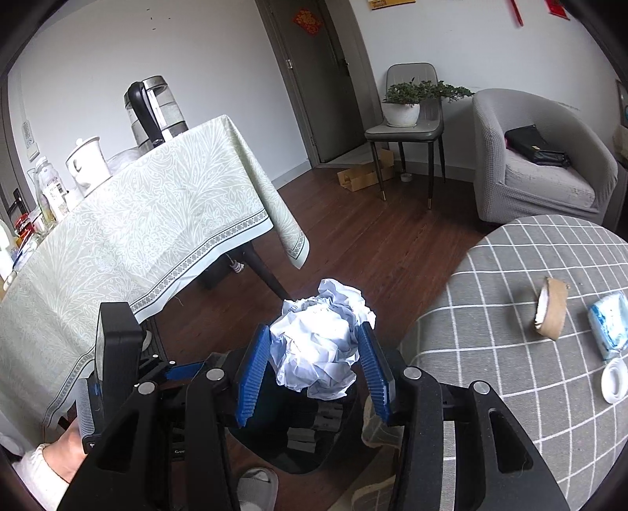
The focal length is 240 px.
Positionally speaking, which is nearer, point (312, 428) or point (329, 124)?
point (312, 428)

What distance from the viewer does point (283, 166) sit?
2055mm

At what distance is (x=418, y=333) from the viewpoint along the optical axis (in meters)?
0.181

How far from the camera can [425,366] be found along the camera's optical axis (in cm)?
15.1

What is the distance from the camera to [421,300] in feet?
2.607

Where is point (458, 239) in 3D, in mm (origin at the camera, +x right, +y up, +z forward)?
(663, 117, 959)

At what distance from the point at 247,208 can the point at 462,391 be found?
505 millimetres

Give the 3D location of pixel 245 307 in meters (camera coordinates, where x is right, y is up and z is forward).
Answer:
(-0.297, -0.186, 1.025)

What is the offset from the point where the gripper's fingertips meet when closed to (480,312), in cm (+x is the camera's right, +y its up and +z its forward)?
(14.0, -0.4, 3.6)

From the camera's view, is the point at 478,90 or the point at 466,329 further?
the point at 478,90

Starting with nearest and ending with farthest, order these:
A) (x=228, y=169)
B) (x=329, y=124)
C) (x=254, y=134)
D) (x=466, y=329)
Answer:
(x=466, y=329)
(x=228, y=169)
(x=254, y=134)
(x=329, y=124)

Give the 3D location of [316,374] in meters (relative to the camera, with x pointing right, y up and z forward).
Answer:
(0.001, -0.053, 0.108)

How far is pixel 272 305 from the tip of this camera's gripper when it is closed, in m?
0.887

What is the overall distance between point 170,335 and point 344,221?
1.112m

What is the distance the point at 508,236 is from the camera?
21.5 centimetres

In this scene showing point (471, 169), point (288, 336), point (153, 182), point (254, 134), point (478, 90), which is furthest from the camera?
point (254, 134)

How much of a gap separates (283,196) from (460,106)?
147.9 centimetres

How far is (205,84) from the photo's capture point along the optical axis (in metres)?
1.279

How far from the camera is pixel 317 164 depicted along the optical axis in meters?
2.255

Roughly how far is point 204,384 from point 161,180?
0.448 meters

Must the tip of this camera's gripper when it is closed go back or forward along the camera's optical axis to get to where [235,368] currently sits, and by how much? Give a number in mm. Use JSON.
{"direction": "back", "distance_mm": 46}

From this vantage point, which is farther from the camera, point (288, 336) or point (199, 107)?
point (199, 107)

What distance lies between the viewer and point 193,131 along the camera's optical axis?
385 mm

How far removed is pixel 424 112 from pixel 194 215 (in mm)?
1402

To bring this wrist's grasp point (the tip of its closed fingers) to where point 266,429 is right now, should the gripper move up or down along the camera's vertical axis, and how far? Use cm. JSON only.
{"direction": "down", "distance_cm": 37.2}

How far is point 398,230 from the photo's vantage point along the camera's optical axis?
112.9 cm

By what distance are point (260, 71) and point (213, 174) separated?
1.828 metres
